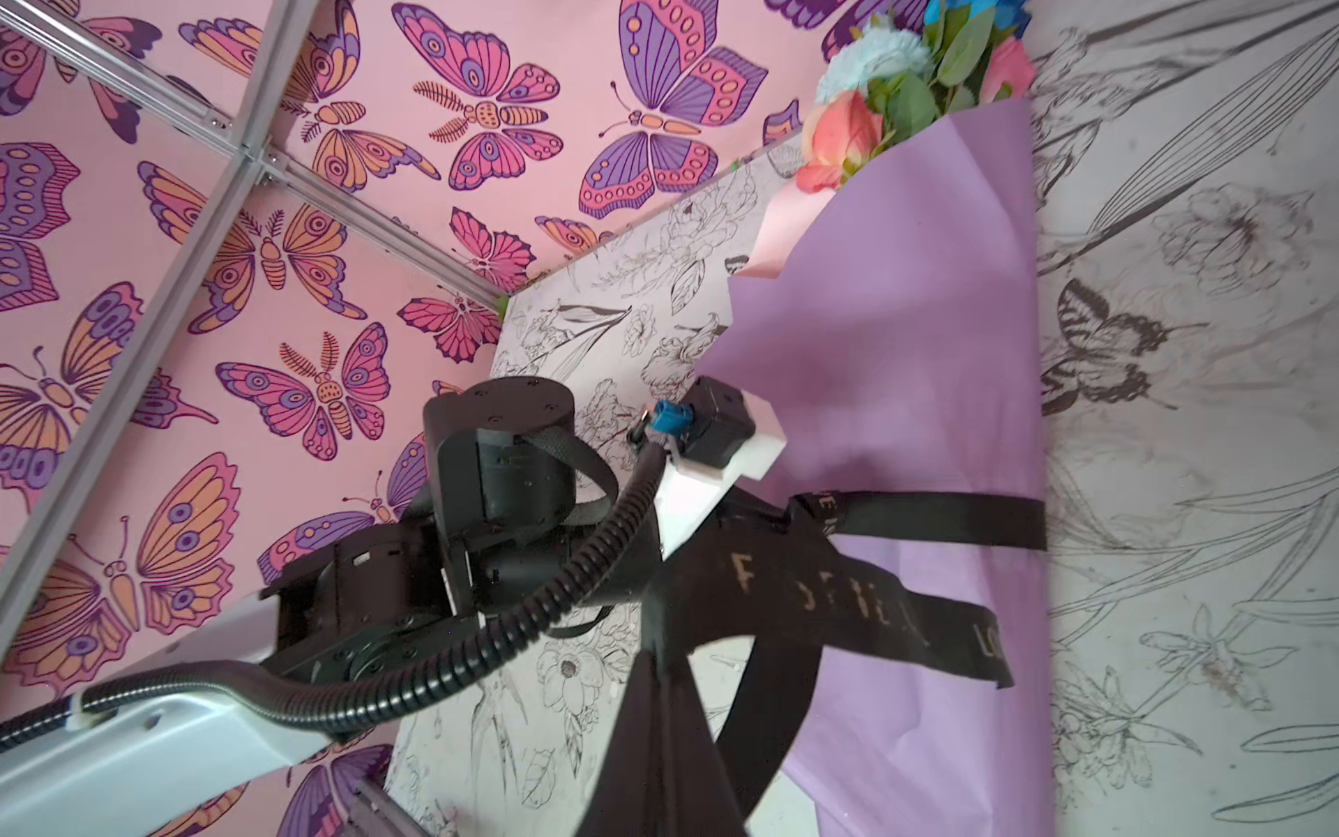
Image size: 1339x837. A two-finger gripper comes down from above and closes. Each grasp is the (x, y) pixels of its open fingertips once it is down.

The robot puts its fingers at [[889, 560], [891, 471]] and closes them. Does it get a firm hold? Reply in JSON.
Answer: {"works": true}

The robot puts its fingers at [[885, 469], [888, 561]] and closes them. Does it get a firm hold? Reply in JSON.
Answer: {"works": true}

